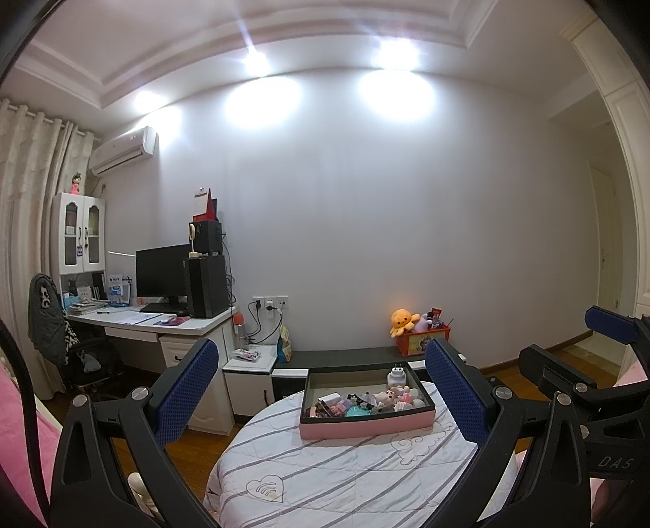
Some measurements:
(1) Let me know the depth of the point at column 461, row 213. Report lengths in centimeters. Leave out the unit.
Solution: 152.1
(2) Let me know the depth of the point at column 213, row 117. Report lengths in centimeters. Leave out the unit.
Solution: 159.0
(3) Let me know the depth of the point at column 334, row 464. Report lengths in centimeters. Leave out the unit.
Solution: 33.1
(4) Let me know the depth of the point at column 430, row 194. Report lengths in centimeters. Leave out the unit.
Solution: 153.0
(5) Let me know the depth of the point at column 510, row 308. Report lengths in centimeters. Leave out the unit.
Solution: 152.0
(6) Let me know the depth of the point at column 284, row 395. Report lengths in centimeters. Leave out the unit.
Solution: 127.5
